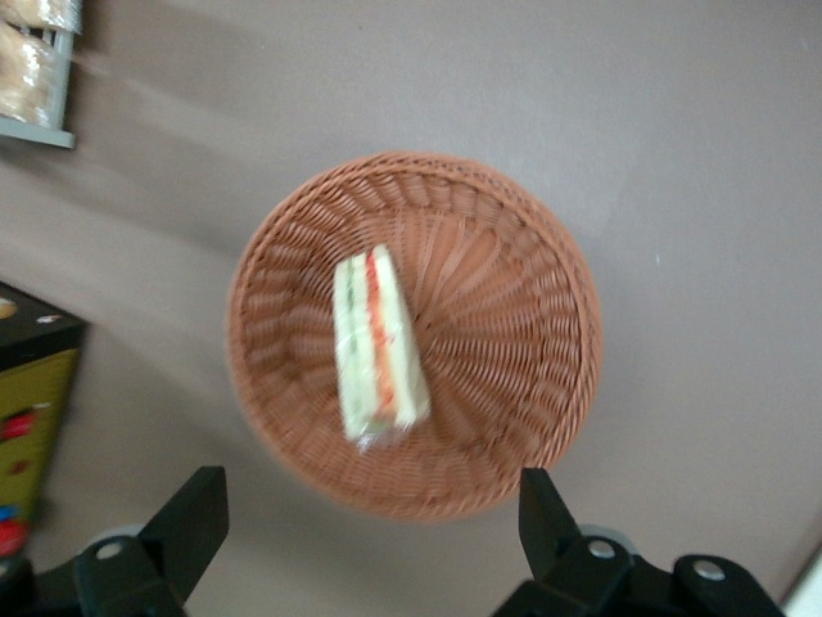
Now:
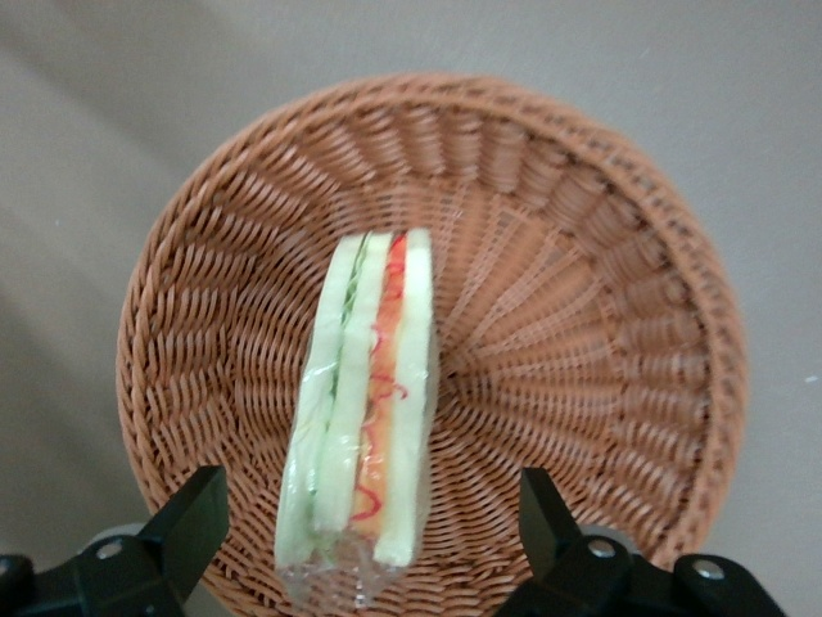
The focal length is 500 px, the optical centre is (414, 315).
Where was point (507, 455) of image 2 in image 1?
[479, 365]
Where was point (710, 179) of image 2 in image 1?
[551, 155]
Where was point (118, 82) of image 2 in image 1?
[178, 212]
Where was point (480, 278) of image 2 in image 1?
[426, 262]
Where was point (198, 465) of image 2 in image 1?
[296, 425]
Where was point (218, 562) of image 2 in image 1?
[325, 477]
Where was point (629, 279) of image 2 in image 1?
[513, 235]
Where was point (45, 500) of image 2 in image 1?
hidden
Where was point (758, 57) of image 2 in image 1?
[553, 74]
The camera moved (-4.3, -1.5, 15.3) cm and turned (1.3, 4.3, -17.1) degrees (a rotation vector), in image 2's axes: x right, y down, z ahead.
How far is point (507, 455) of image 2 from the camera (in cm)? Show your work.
Match in image 1: (479, 365)
Lens distortion: small
Corrected for the turn = (479, 365) rotated by (-1.3, -4.3, 17.1) degrees = (423, 387)
Disparity in x = 423 - 507 = -84 px
Pixels from centre = 423 - 414 = 9 px
Depth = (focal length * move right - pixels from centre * move ahead) / disparity = (500 * (-4.3) - 9 * 15.3) / (-84) = (-2150 - 137.7) / (-84) = -2287.7 / (-84) = 27.2 cm
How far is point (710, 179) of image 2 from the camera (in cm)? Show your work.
Match in image 1: (551, 155)
Lens distortion: small
Corrected for the turn = (551, 155) rotated by (-1.3, -4.3, 17.1) degrees = (549, 211)
Disparity in x = 549 - 710 = -161 px
Pixels from centre = 549 - 414 = 135 px
Depth = (focal length * move right - pixels from centre * move ahead) / disparity = (500 * (-4.3) - 135 * 15.3) / (-161) = (-2150 - 2065.5) / (-161) = -4215.5 / (-161) = 26.2 cm
